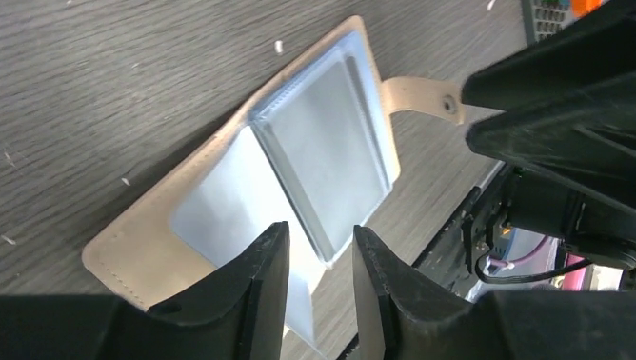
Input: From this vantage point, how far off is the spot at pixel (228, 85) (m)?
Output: 0.156
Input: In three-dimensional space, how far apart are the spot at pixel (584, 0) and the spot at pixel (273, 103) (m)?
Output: 0.345
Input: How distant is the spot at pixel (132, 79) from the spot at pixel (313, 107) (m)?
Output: 0.074
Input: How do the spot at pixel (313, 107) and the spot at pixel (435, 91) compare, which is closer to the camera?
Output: spot at pixel (313, 107)
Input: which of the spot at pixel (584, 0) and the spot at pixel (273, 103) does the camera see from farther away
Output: spot at pixel (584, 0)
